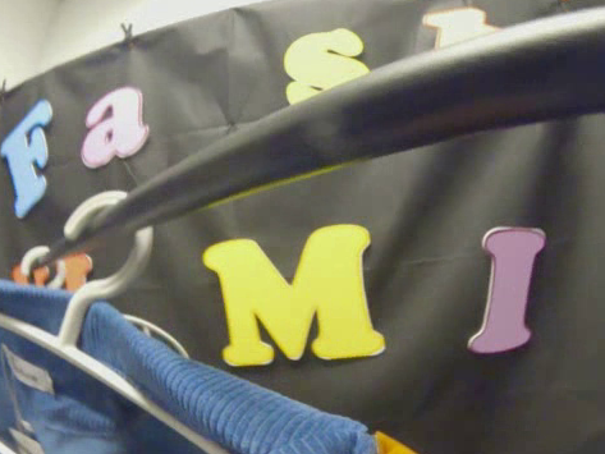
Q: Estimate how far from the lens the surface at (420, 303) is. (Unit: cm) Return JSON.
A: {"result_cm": 75.8}
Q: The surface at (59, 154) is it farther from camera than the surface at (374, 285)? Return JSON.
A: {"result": true}
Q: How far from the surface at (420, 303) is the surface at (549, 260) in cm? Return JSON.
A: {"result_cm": 28.6}
